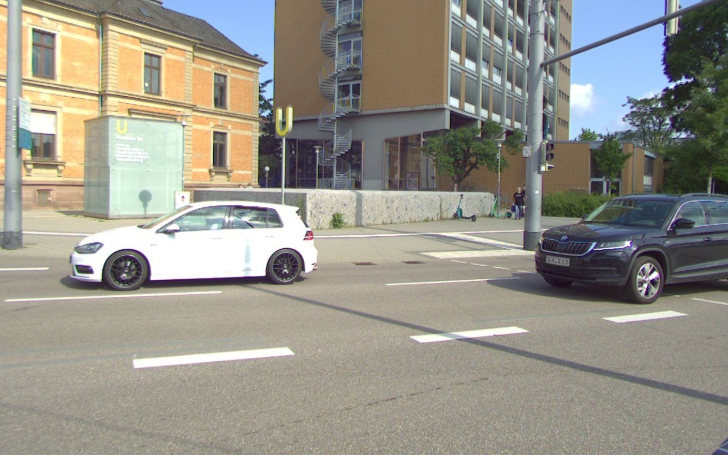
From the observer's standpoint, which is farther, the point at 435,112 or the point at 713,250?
the point at 435,112

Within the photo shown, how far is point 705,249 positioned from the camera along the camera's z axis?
28.5 feet

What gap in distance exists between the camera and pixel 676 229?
8451mm

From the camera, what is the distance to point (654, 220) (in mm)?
8638

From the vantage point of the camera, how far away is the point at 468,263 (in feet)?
40.9

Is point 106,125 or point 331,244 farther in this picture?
point 106,125

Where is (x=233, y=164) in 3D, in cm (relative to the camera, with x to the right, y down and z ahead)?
(-975, -453, 3736)

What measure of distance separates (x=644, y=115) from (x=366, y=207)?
2879 inches

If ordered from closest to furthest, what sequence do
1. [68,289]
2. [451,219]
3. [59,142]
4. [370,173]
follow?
[68,289], [451,219], [59,142], [370,173]

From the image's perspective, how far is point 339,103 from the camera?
43.3m

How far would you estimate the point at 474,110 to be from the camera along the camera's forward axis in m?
45.2

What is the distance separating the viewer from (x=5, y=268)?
9407 mm

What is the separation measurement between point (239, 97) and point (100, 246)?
3187 centimetres

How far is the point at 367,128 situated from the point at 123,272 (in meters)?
37.0

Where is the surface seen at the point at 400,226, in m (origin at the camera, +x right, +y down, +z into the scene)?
(1.42, -0.05, 20.43)

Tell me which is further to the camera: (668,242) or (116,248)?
(668,242)

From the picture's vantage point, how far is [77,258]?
758cm

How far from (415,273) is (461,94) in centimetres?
3437

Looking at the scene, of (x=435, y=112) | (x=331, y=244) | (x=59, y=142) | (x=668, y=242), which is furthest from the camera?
(x=435, y=112)

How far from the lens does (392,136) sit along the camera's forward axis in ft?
138

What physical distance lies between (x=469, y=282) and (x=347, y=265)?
3075 mm

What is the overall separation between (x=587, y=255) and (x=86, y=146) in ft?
67.2

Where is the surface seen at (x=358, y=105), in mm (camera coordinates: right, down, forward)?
(-503, -9948, 43037)
